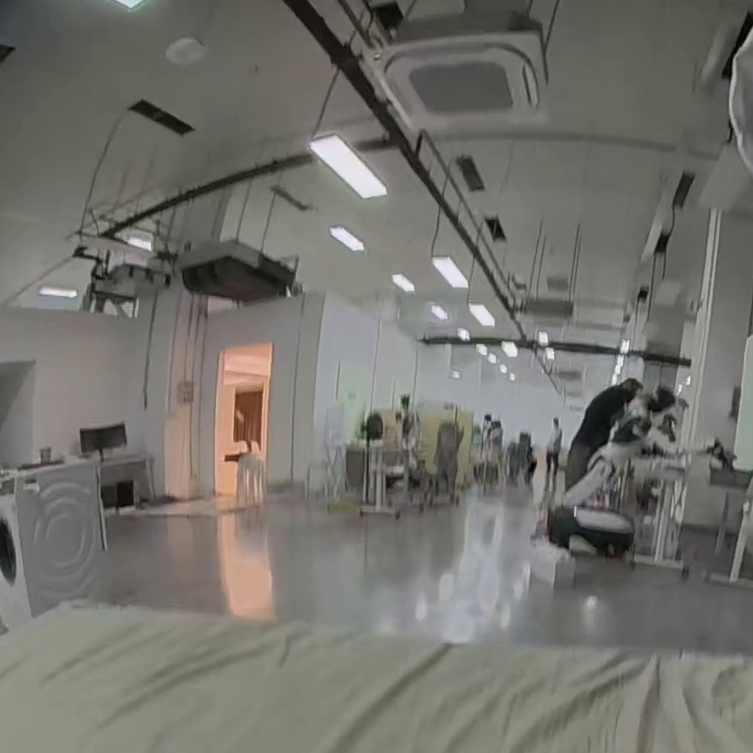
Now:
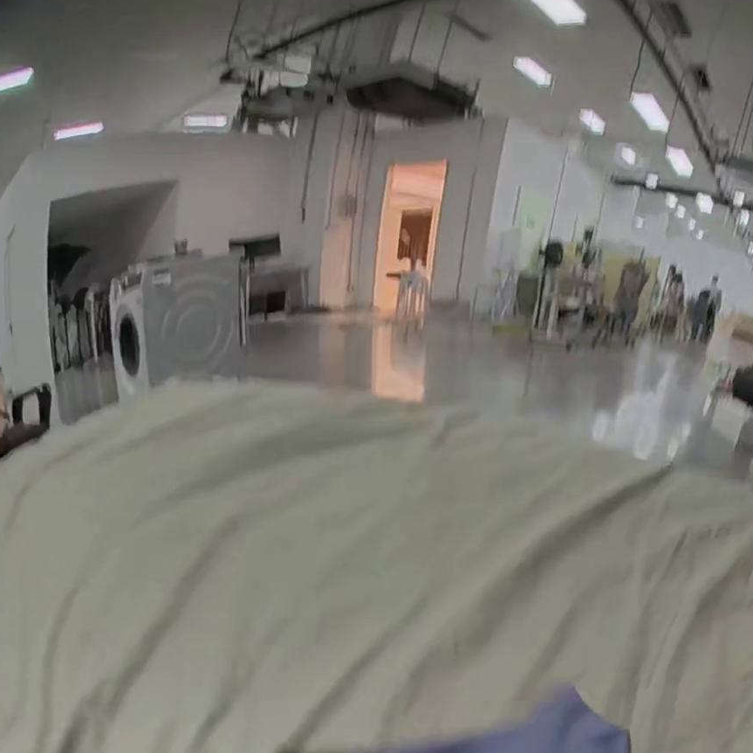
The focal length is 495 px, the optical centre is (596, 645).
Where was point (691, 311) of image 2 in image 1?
[512, 456]
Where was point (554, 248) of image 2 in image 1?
[374, 420]
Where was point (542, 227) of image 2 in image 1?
[363, 398]
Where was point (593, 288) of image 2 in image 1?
[414, 453]
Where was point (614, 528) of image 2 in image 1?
[401, 705]
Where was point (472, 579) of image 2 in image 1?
out of view
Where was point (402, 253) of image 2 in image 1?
[238, 435]
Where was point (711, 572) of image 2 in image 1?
[463, 721]
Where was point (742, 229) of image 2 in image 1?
[549, 367]
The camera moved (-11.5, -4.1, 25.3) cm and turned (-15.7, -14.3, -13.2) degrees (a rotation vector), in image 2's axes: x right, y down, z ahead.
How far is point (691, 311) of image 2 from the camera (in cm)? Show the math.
In image 1: (512, 456)
Lens distortion: too large to triangulate
Depth by eye ≈ 538.0 cm
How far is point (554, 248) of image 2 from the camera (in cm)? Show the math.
In image 1: (374, 420)
Lens distortion: too large to triangulate
Depth by eye ≈ 444.6 cm
